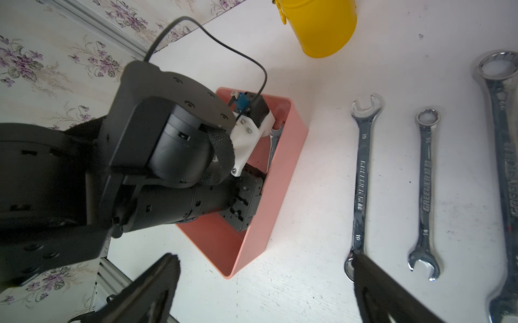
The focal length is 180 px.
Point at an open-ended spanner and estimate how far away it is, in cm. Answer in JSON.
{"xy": [429, 117], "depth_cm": 21.9}
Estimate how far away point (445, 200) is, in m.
0.199
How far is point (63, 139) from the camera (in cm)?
11.1
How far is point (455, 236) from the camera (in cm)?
19.1
